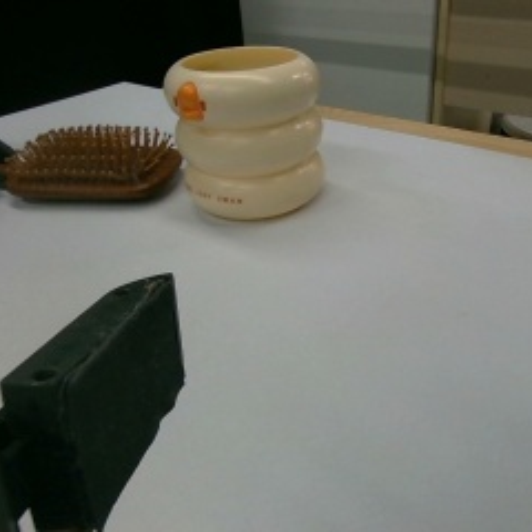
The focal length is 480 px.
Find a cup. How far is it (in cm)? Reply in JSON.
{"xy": [242, 89], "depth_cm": 28.4}
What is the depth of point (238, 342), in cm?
23.9
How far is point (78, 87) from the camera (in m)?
1.421
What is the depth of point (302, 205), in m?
0.343
